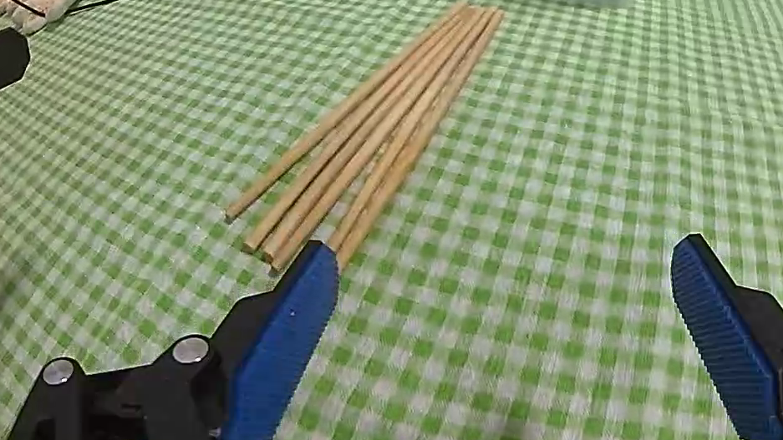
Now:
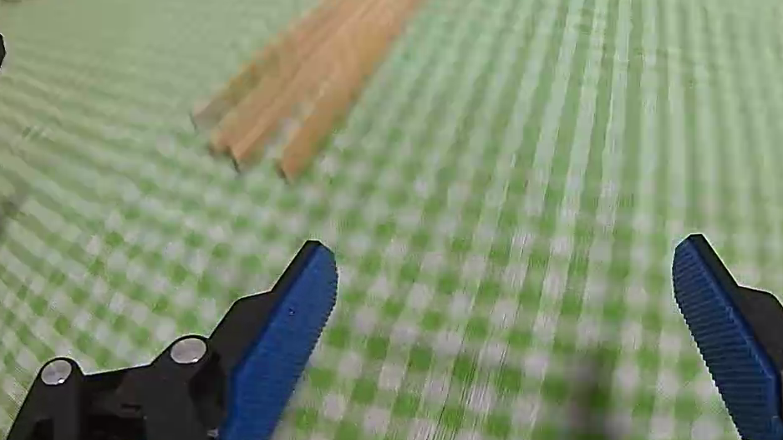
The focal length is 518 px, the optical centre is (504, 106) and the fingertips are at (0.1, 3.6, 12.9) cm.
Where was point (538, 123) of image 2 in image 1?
[570, 235]
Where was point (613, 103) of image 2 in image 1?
[640, 213]
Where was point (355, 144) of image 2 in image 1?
[389, 256]
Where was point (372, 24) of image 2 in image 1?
[405, 121]
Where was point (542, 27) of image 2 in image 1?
[573, 132]
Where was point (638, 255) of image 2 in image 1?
[659, 350]
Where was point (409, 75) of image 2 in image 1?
[444, 182]
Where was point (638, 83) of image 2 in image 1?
[663, 190]
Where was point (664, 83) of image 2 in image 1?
[687, 193]
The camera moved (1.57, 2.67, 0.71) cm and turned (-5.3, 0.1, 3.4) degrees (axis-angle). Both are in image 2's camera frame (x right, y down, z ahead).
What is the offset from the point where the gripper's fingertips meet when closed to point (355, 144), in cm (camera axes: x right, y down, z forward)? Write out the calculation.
Same point in image 1: (389, 256)
Lens distortion: too large to triangulate
Depth ≈ 20.3 cm
Right of the camera ≈ -6.0 cm
Down from the camera ≈ 1.5 cm
Offset = (right, down, depth) − fingertips = (-6.0, 1.5, 20.3) − (0.1, 3.6, 12.9) = (-6.1, -2.1, 7.4) cm
Between the fingers? no
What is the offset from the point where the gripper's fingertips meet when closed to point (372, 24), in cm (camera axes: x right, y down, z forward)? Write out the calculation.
Same point in image 1: (405, 121)
Lens distortion: small
Without the rotation = (405, 121) rotated by (5.3, -0.1, -3.4) degrees = (404, 79)
Shift in y = 79 − 24 = 55 px
Pixels from centre = 79 − 106 = -27 px
Depth = (focal length × move down − pixels from centre × move ahead) ÷ shift = (518 × 2.67 − (-27) × 0.71) ÷ 55 = (1383.06 − (-19.17)) ÷ 55 = 1402.23 ÷ 55 = 25.5 cm
Right of the camera ≈ -6.7 cm
Down from the camera ≈ -4.2 cm
Offset = (right, down, depth) − fingertips = (-6.7, -4.2, 25.5) − (0.1, 3.6, 12.9) = (-6.8, -7.8, 12.6) cm
Between the fingers? no
